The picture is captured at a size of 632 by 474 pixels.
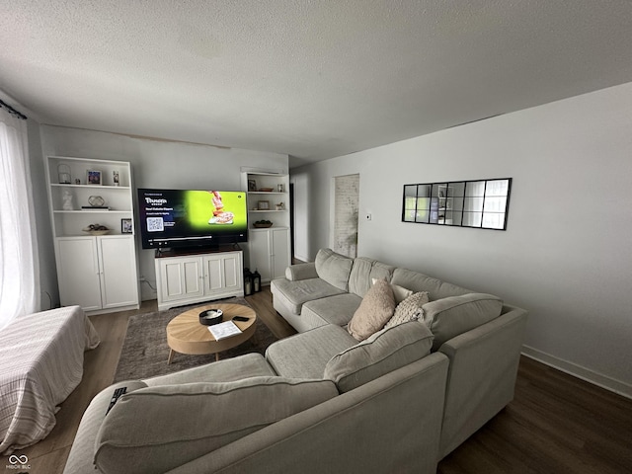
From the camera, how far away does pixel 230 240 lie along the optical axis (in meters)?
4.06

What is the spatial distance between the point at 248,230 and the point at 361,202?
6.55ft

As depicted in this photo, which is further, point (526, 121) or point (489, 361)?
point (526, 121)

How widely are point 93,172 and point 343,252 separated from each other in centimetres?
405

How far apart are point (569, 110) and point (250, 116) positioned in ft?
9.21

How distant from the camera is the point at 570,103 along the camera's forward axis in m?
2.06

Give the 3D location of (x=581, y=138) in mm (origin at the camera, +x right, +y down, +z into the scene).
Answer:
(2130, -789, 2027)

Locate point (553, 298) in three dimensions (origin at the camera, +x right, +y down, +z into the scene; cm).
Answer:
(211, 55, 224)

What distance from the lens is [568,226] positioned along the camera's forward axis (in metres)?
2.12

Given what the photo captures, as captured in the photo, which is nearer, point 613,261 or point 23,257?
point 613,261

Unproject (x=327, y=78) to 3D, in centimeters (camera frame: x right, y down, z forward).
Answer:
(8, -113, 179)

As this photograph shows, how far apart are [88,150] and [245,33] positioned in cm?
328

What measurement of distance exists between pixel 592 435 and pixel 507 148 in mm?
2299

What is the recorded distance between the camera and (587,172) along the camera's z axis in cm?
201

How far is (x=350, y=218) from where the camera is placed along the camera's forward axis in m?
5.09

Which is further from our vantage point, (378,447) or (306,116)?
(306,116)

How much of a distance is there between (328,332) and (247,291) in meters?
2.43

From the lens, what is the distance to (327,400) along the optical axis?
96cm

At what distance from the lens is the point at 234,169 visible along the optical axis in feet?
13.9

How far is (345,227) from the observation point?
5.15 metres

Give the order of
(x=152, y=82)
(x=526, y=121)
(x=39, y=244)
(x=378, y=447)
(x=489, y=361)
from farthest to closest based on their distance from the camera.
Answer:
(x=39, y=244) > (x=526, y=121) > (x=152, y=82) > (x=489, y=361) > (x=378, y=447)

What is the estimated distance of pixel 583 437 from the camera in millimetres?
1586

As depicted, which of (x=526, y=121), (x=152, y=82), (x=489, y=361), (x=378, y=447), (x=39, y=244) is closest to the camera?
(x=378, y=447)
